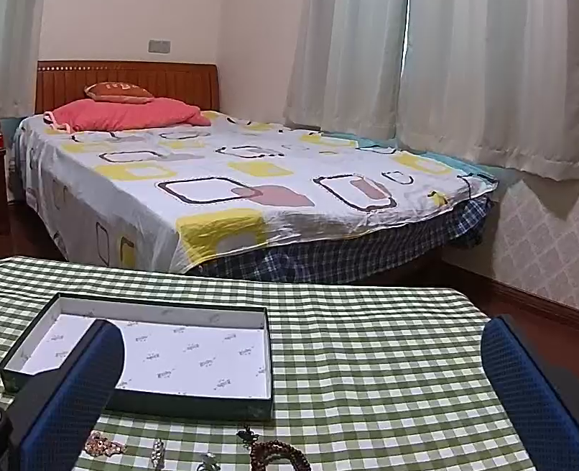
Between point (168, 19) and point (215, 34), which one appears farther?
point (215, 34)

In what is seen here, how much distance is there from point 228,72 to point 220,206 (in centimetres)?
235.3

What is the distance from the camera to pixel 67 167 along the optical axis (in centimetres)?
144.3

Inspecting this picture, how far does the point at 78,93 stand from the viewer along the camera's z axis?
2441mm

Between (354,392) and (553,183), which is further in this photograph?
(553,183)

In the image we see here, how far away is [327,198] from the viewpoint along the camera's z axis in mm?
1226

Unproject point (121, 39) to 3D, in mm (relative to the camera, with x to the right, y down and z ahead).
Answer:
(-1139, -1286, 2587)

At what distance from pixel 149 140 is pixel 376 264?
118.2cm

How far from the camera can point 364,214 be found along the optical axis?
1.23 meters

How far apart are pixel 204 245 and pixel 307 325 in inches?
12.55

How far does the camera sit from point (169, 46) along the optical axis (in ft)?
9.32

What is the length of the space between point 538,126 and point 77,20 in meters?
2.66

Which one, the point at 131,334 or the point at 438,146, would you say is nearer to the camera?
the point at 131,334

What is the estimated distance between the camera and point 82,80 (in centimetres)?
243.8

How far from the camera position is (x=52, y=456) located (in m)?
0.07

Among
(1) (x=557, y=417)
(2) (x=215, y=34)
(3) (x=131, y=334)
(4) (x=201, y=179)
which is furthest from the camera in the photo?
(2) (x=215, y=34)

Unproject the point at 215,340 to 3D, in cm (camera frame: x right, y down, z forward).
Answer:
(-10.5, 14.9, 60.6)

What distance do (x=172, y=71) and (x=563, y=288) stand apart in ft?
8.95

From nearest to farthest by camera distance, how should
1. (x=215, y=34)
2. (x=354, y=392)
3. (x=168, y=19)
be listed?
(x=354, y=392) → (x=168, y=19) → (x=215, y=34)

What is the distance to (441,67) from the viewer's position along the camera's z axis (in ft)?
5.81

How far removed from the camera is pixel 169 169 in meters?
1.32

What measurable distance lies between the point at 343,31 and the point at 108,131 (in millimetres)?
1339

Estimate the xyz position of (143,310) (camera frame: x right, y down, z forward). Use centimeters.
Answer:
(-21.7, 11.3, 62.7)
